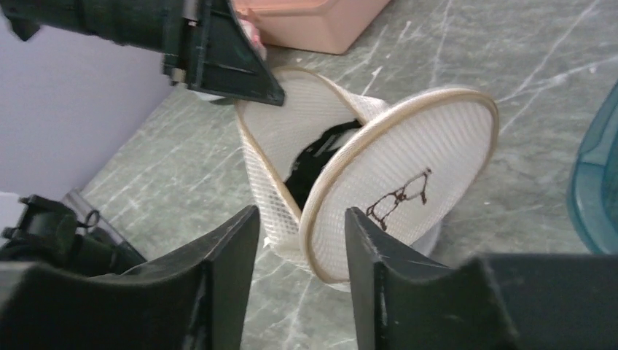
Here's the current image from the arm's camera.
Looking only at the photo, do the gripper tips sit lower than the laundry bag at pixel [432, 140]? Yes.
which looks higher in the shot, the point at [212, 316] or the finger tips The finger tips.
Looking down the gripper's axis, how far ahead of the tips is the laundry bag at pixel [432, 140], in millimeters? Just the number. 58
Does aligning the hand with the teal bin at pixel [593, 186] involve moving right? Yes.
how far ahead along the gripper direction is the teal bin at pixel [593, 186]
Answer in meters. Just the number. 0.048
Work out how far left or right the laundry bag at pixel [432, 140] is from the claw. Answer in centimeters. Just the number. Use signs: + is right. +7.7
